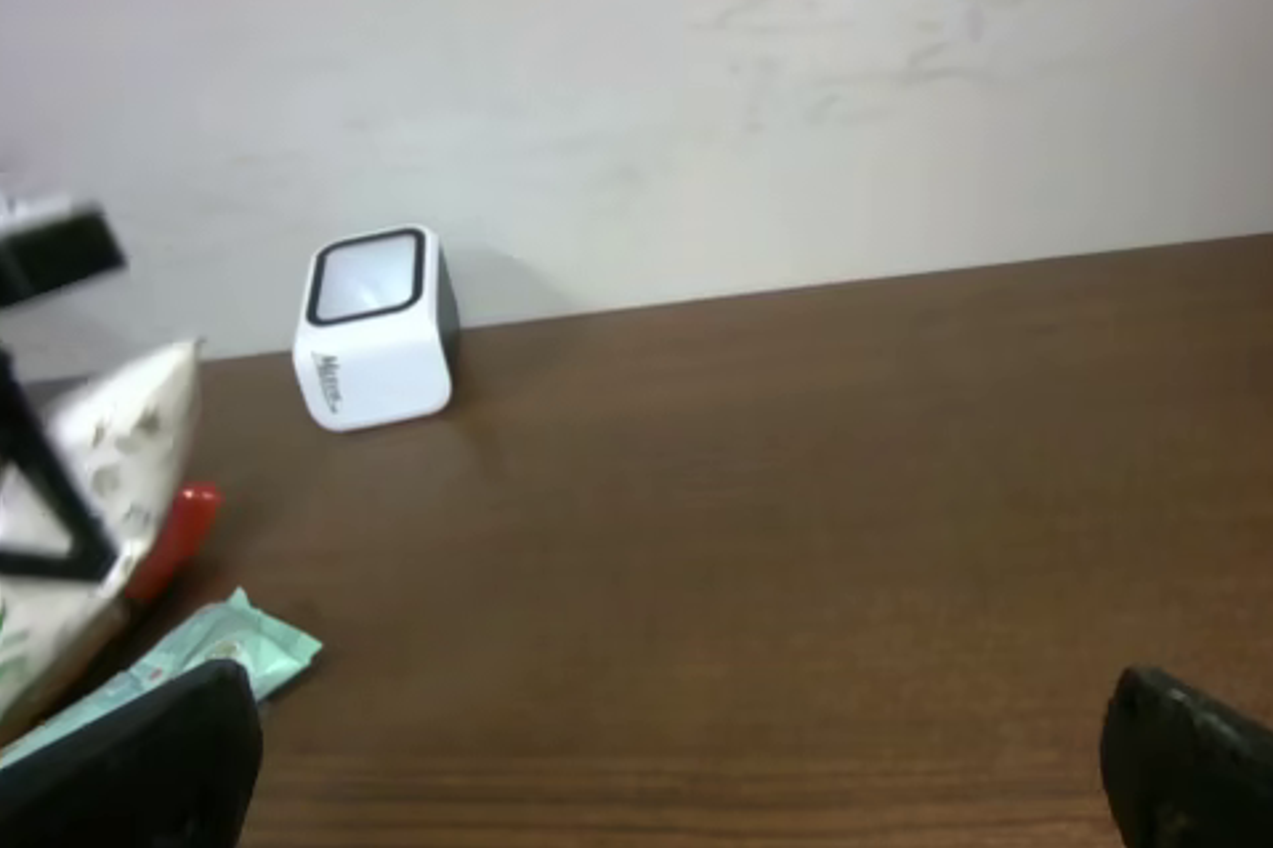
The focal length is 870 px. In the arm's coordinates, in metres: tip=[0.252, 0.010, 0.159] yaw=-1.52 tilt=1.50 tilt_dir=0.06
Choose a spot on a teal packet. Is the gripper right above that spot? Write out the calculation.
Teal packet: pixel (232, 631)
Where the gripper would land: below the image
Error right in the image ~ -0.202 m
Error up in the image ~ 0.186 m
Image right, in the arm's axes = (cos(yaw), sin(yaw)) = (cos(-1.52), sin(-1.52)) = (0.051, -0.999)
Image up, in the arm's axes = (-sin(yaw), cos(yaw)) = (0.999, 0.051)
Move = error right * image right + error up * image up = -0.202 * (0.051, -0.999) + 0.186 * (0.999, 0.051) = (0.176, 0.211) m
New position = tip + move = (0.252, 0.010) + (0.176, 0.211) = (0.428, 0.221) m
Length of the move = sqrt(0.176**2 + 0.211**2) = 0.275 m
Lined up (within 0.02 m)? 0.275 >= 0.02, so no
